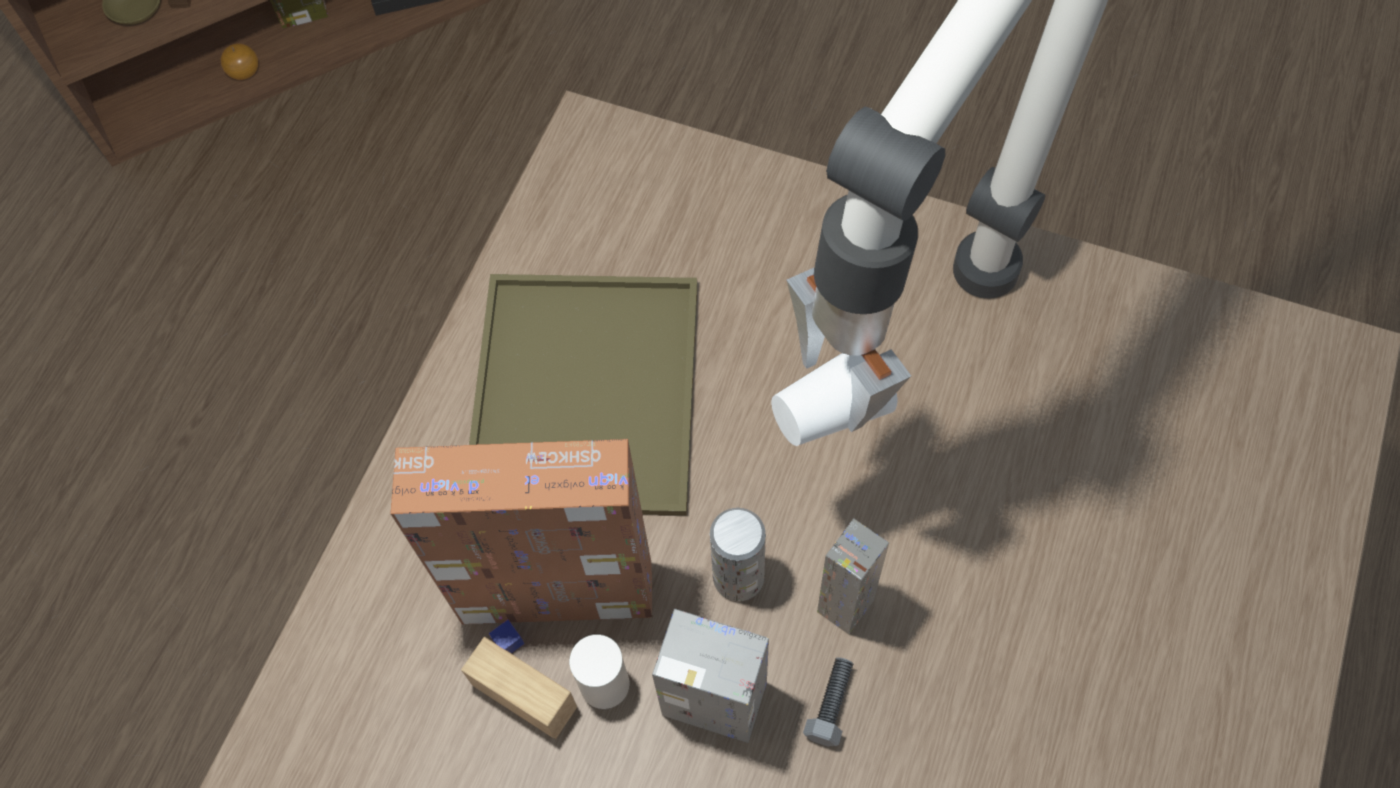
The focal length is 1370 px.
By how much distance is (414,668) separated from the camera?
1.382 m

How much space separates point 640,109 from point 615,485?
1606 millimetres

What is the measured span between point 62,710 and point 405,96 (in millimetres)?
1254

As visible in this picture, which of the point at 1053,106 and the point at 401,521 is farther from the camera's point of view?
the point at 1053,106

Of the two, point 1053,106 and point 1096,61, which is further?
point 1096,61

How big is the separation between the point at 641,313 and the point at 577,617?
1.186 feet

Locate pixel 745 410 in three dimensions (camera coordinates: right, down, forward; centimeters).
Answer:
(5.0, 1.8, 149.7)

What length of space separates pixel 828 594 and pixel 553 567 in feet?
0.887

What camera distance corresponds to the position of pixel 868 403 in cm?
111.3

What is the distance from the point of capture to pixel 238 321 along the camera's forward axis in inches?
95.64

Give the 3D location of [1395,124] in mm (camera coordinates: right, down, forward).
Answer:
(1288, -499, 2538)

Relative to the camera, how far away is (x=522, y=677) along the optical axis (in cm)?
131.3

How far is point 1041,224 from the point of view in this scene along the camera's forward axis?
2.466 metres

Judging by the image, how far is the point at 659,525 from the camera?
1.441 meters

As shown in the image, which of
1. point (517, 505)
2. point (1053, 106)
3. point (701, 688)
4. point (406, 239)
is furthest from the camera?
point (406, 239)

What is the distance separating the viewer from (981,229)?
4.828ft

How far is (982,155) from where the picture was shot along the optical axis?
2.536m
